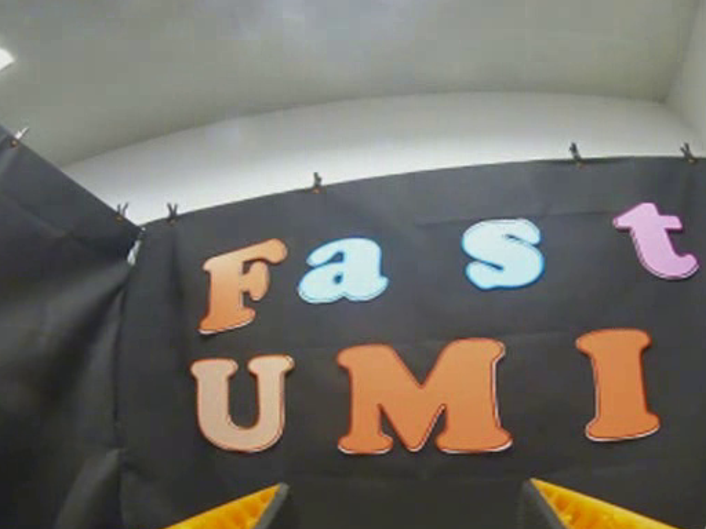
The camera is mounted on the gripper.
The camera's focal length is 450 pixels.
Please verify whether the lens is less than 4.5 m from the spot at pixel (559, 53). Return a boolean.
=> True
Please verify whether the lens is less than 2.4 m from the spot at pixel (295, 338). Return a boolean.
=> True
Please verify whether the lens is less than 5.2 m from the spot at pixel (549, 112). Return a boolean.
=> True
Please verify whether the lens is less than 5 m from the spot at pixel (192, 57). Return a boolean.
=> True
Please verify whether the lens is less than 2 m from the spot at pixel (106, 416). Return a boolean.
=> True
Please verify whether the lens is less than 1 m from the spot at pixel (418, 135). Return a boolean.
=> False
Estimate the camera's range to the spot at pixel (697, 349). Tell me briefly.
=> 0.79 m.
